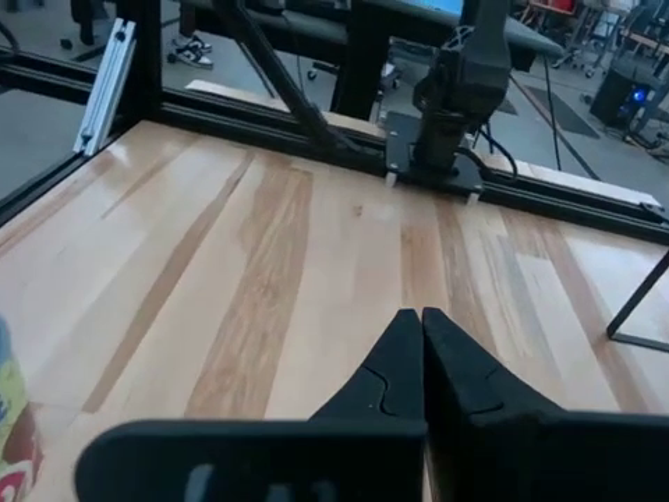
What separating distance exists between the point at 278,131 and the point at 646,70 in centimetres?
468.3

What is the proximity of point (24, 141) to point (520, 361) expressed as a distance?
2240 mm

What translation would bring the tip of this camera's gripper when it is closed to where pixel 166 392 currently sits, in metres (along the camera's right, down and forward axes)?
(-0.120, 0.067, 0.173)

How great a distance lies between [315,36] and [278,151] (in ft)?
1.54

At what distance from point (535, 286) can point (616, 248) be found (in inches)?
7.46

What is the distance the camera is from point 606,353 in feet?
1.26

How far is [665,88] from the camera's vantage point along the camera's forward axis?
381.6 cm

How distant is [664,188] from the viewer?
124.54 inches

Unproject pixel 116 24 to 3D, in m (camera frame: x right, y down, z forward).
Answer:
(-0.234, -0.244, 0.502)

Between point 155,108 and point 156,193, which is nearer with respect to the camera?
point 156,193

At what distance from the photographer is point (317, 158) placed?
1.879ft

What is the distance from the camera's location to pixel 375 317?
36.8 cm

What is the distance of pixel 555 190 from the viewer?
61.5 cm

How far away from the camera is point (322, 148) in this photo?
0.57m

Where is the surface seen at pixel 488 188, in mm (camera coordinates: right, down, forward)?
(200, -80, 573)

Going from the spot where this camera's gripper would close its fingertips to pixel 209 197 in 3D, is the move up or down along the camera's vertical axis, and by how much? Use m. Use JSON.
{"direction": "up", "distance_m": 0.073}

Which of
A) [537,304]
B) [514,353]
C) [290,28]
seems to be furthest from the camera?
[290,28]

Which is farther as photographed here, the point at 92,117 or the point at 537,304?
the point at 92,117

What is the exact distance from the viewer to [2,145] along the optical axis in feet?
6.25

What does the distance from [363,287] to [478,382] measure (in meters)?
0.33

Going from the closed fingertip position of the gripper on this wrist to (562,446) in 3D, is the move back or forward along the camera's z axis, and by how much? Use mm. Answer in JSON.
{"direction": "back", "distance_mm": 69}

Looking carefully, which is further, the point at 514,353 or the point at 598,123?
the point at 598,123

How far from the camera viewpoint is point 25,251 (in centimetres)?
35.4

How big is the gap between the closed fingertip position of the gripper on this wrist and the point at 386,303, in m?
0.28

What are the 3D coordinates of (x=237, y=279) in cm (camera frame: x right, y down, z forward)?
(-7.8, 2.3, 37.3)

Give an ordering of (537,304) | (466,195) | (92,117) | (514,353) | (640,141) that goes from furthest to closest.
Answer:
(640,141) → (466,195) → (92,117) → (537,304) → (514,353)

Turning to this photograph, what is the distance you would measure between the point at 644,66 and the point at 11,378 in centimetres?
509.1
